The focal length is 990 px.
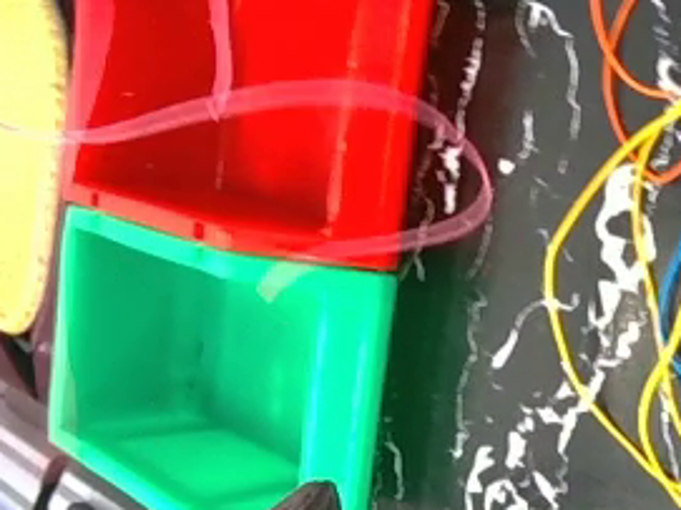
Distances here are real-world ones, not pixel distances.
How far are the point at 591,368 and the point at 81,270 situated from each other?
0.262 m

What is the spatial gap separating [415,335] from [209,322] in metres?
0.156

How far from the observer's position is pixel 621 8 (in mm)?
344

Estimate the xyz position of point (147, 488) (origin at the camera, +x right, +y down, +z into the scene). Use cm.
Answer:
(-8.3, 10.2, 44.2)

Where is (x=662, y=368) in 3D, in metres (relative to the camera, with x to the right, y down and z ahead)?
(0.109, 0.038, 0.321)

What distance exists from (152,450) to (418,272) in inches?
6.39

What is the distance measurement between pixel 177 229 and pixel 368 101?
95mm

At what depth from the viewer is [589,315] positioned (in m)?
0.353

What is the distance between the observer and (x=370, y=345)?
39.9 cm

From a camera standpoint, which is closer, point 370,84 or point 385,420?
point 370,84

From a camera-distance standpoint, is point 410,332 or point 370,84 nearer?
point 370,84

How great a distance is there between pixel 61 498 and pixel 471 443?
39.0 centimetres

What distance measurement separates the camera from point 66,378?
0.505m

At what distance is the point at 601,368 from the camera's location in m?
0.346

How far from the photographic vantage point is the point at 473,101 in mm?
402

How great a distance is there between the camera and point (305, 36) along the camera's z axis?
1.583 ft

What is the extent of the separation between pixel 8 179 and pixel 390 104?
0.362m

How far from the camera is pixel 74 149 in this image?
49.4 centimetres

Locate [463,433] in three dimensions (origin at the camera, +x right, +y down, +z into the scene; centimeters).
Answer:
(5.0, 7.3, 40.1)

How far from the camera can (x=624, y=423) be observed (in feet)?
1.109
